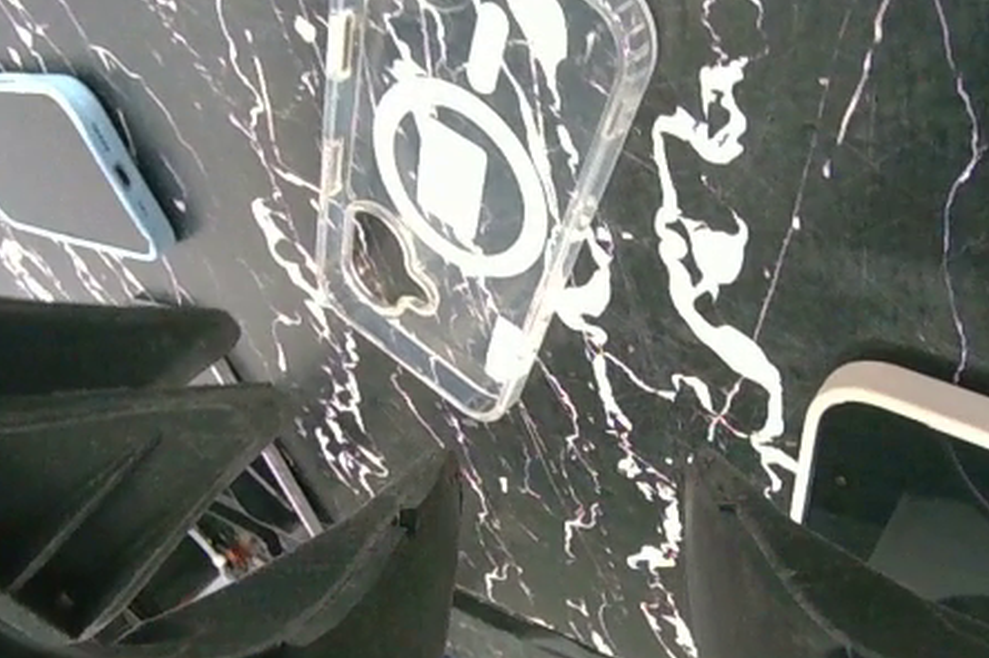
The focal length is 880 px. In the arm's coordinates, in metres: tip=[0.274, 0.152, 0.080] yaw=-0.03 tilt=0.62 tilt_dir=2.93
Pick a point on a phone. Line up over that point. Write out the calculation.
Phone: pixel (39, 143)
Where the gripper would land: (752, 269)
Gap right in the picture ≈ -0.298 m
Gap up in the picture ≈ -0.061 m, ignoring height (the point only appears above the landing spot because of the viewpoint)
Picture right, in the arm's axes = (cos(yaw), sin(yaw)) = (cos(-0.03), sin(-0.03)) = (1.000, -0.030)
Picture up, in the arm's axes = (-sin(yaw), cos(yaw)) = (0.030, 1.000)
Move = gap right × picture right + gap up × picture up = -0.298 × (1.000, -0.030) + (-0.061) × (0.030, 1.000) = (-0.300, -0.052) m
Goal = tip + move = (0.274, 0.152) + (-0.300, -0.052) = (-0.026, 0.100) m
Length of the move = √((-0.300)² + (-0.052)²) = 0.304 m
Lined up before the move (within 0.02 m)? 0.304 ≥ 0.02, so no
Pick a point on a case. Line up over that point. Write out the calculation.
Case: pixel (492, 52)
Where the gripper would land: (752, 269)
Gap right in the picture ≈ -0.069 m
Gap up in the picture ≈ 0.032 m
Picture right, in the arm's axes = (cos(yaw), sin(yaw)) = (cos(-0.03), sin(-0.03)) = (1.000, -0.030)
Picture up, in the arm's axes = (-sin(yaw), cos(yaw)) = (0.030, 1.000)
Move = gap right × picture right + gap up × picture up = -0.069 × (1.000, -0.030) + 0.032 × (0.030, 1.000) = (-0.068, 0.034) m
Goal = tip + move = (0.274, 0.152) + (-0.068, 0.034) = (0.206, 0.186) m
Length of the move = √((-0.068)² + 0.034²) = 0.076 m
Lined up before the move (within 0.02 m)? 0.076 ≥ 0.02, so no
